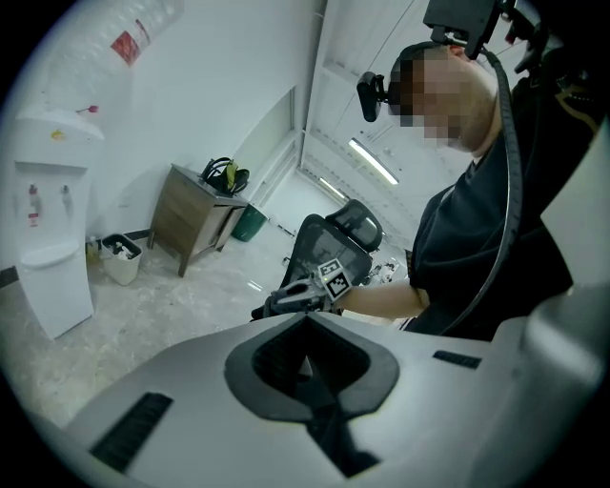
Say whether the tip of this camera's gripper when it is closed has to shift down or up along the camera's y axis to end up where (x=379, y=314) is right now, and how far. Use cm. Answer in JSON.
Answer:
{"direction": "down", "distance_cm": 13.0}

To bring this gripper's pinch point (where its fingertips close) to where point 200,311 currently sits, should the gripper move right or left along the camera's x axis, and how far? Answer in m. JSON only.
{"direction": "left", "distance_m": 0.793}

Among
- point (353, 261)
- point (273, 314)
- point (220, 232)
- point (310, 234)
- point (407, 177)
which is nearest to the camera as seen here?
point (273, 314)

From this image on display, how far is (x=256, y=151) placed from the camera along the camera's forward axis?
2.267 meters

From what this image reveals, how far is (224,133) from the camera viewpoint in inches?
45.18

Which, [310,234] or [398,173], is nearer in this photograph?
[310,234]

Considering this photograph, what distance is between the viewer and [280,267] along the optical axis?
8.756 ft

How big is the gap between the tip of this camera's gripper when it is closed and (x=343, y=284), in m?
0.267

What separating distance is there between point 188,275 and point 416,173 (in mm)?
3689

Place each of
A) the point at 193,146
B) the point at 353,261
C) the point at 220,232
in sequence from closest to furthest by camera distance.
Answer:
the point at 353,261 → the point at 193,146 → the point at 220,232

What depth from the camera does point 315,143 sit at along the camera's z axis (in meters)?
3.529

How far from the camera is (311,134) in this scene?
3.055 metres

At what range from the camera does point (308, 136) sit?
127.76 inches

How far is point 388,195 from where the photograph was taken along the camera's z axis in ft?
11.391

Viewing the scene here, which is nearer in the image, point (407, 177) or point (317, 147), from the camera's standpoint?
point (407, 177)

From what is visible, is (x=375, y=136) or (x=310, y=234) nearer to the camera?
(x=310, y=234)

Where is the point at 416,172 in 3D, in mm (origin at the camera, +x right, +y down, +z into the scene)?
(2066, -1319, 2155)

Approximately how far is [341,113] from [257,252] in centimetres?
299.4

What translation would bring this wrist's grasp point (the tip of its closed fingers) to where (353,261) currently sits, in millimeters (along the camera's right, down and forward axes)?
(252, 48, 656)

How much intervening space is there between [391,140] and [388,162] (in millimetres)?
611

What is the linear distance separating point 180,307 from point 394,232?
5.612 meters

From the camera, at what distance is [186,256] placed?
95.1 centimetres

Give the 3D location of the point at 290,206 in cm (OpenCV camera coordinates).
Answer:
(-52.0, -123.6, 471.5)

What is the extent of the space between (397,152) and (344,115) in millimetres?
1172

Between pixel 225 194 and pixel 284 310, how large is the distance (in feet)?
3.540

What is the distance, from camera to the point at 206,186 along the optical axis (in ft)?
2.932

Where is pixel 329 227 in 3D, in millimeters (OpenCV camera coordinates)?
(115, -78, 694)
